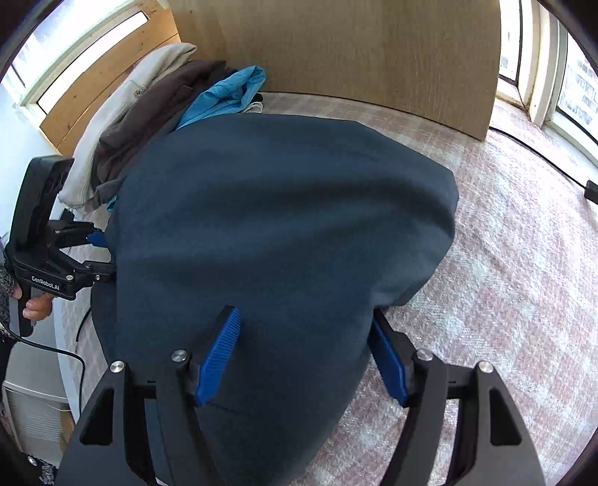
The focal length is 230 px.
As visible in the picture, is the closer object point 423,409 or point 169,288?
point 423,409

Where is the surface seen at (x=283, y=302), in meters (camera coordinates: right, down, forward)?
(-0.008, 0.026, 0.113)

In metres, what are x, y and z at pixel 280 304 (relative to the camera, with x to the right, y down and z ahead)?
(-0.009, 0.027, 0.113)

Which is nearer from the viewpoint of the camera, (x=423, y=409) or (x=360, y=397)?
(x=423, y=409)

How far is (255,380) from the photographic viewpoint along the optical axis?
99 millimetres

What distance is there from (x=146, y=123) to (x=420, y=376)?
30.6cm

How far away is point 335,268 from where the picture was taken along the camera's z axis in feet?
0.369

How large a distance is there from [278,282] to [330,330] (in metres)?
0.037

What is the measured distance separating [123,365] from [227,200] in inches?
4.39

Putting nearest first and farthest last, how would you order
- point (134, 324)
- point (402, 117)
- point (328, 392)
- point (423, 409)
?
point (423, 409) < point (328, 392) < point (134, 324) < point (402, 117)

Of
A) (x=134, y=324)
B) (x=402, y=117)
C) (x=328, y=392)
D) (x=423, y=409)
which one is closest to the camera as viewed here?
(x=423, y=409)

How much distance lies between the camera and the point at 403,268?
107mm

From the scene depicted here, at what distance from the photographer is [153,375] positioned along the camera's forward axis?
61mm

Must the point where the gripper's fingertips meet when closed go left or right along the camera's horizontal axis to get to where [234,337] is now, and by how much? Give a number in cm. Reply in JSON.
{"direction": "left", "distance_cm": 3.2}

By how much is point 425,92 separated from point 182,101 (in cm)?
26.4

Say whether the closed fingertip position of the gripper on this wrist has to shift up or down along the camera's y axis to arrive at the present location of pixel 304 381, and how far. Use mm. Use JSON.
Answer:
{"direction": "down", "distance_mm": 24}

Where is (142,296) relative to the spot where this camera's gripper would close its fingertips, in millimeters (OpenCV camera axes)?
(-112, -3, 5)

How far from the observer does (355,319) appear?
0.323 feet

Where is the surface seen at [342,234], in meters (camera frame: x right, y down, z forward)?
(0.023, -0.008, 0.119)

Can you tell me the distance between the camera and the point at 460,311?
110mm

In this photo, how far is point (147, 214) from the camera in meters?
0.152

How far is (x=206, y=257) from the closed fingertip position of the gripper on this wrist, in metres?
0.065

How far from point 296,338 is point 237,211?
8.3 centimetres

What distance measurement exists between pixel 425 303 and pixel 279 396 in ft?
0.316

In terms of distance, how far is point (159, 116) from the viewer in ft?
0.631

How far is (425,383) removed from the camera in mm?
55

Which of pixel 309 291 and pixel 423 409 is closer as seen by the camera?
pixel 423 409
